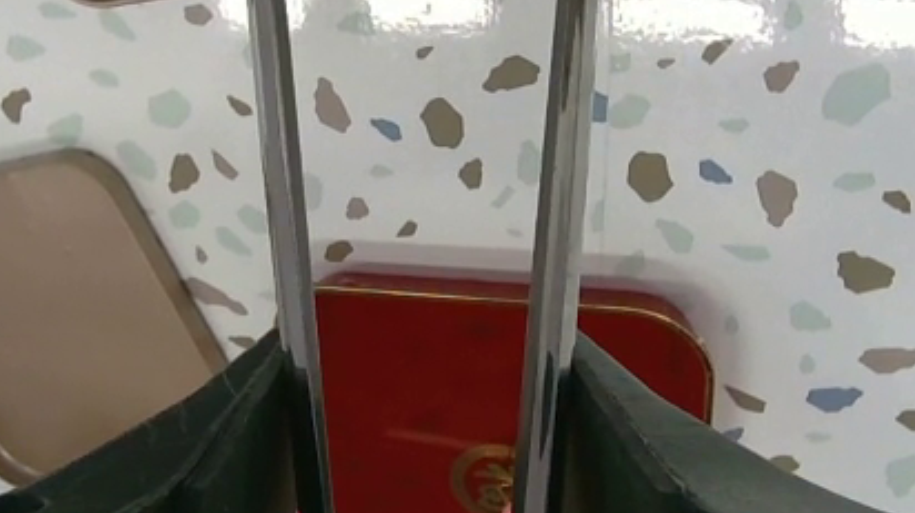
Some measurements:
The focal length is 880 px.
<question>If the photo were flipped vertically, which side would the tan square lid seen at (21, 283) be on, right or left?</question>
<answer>left</answer>
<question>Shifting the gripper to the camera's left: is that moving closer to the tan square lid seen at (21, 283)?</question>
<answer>yes</answer>
